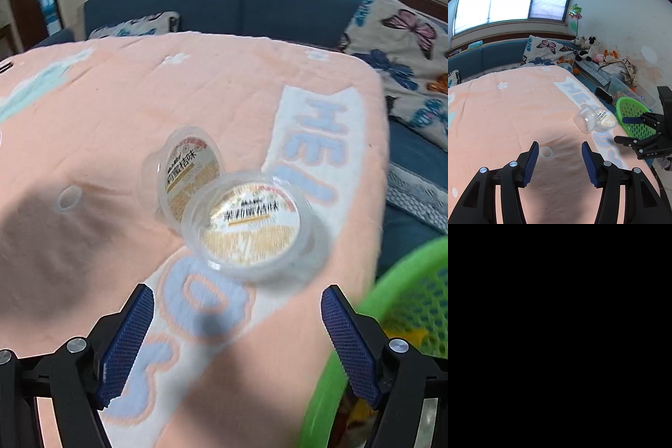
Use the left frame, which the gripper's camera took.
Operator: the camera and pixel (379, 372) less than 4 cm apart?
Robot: nope
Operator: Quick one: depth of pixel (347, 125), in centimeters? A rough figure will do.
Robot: Pixel (347, 125) sits about 24 cm away.
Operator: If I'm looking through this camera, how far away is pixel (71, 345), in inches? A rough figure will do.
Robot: Maybe 3 in.
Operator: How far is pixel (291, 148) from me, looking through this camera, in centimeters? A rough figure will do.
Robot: 23 cm or so.
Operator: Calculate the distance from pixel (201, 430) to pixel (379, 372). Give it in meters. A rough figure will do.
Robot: About 0.10 m apart.
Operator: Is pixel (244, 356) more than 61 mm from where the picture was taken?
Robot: yep
